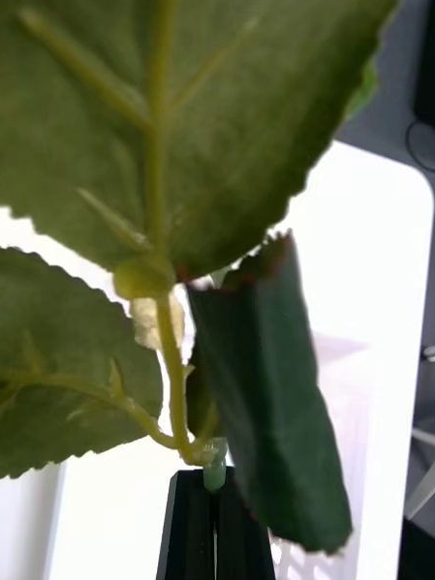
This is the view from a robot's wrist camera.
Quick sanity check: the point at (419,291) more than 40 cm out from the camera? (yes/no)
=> Yes
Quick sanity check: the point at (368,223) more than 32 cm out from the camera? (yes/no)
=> Yes
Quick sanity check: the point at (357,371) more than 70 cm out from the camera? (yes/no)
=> No
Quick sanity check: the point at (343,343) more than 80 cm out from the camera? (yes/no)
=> No
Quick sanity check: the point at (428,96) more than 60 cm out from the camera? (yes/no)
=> Yes
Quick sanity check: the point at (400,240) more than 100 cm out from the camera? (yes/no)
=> No
